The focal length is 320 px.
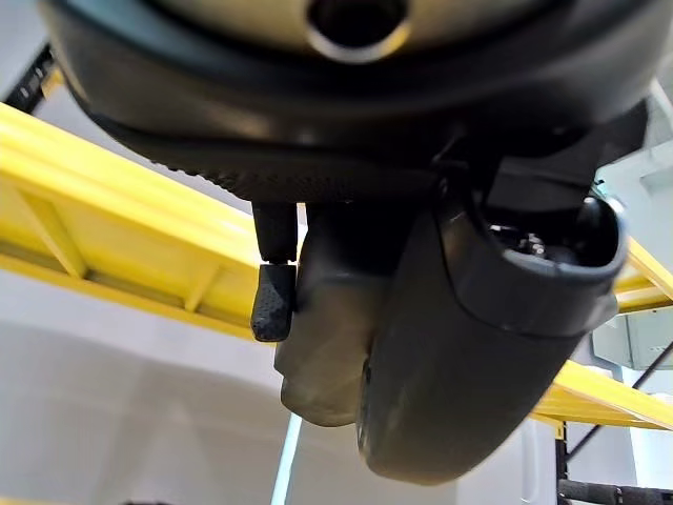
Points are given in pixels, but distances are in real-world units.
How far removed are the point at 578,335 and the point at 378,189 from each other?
0.050m

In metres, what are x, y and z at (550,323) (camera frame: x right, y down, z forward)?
(0.036, 0.011, 0.058)

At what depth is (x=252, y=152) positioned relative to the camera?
0.203 feet

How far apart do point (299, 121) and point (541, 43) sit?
38 mm

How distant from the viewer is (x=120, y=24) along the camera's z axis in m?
0.044

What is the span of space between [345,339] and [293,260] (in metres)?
0.041

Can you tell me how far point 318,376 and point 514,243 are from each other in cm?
10.2

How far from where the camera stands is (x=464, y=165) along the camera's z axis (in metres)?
0.062

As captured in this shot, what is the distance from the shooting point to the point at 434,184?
6.6cm

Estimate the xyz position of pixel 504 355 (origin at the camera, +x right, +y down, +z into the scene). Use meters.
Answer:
(0.030, 0.017, 0.063)

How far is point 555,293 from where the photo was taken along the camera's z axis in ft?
0.179

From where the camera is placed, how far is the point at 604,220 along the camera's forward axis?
0.063m

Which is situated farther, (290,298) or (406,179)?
(290,298)

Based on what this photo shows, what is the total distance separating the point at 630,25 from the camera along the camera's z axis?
0.138 ft

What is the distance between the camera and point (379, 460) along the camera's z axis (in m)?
0.098

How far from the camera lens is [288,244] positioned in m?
0.127

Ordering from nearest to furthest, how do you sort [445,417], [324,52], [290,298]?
[324,52] → [445,417] → [290,298]

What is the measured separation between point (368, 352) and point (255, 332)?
4.3 centimetres

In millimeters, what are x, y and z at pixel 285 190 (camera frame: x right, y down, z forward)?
(-16, -18, 76)

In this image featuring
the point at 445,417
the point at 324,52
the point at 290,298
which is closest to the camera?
the point at 324,52

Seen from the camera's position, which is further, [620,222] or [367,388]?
[367,388]

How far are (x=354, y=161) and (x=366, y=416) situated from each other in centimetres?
7.7
